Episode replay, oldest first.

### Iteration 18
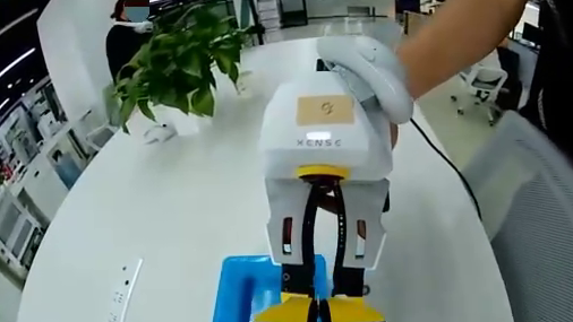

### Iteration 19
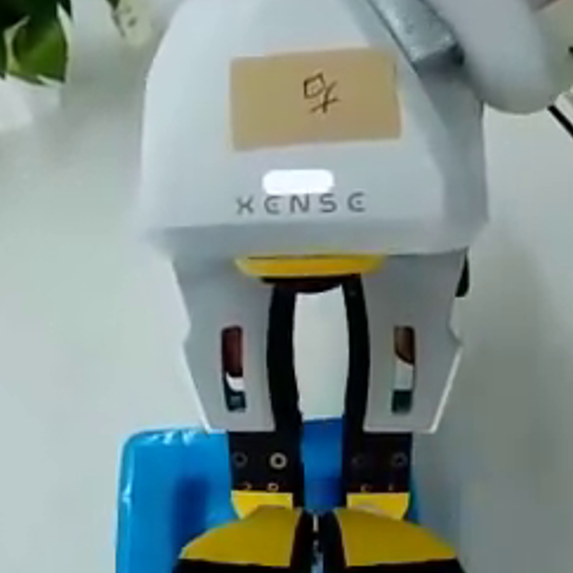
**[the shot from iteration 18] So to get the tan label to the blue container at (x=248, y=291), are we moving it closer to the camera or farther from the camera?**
farther

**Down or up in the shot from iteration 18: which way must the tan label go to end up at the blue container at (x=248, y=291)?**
down

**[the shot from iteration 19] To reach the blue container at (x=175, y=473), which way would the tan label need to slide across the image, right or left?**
left

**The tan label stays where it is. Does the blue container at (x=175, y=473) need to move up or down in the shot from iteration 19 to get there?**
up

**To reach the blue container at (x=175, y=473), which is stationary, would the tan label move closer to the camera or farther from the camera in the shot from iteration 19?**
farther

